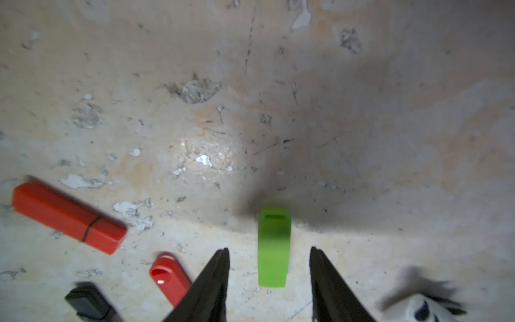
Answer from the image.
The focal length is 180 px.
The gap from the gripper tips to the red flash drive near 170,278 is around 7 centimeters.
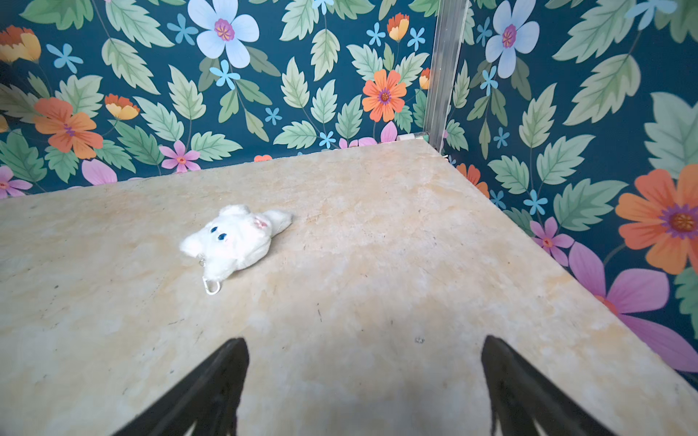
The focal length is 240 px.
The gap from the gripper tips to the teddy is around 19 centimeters.
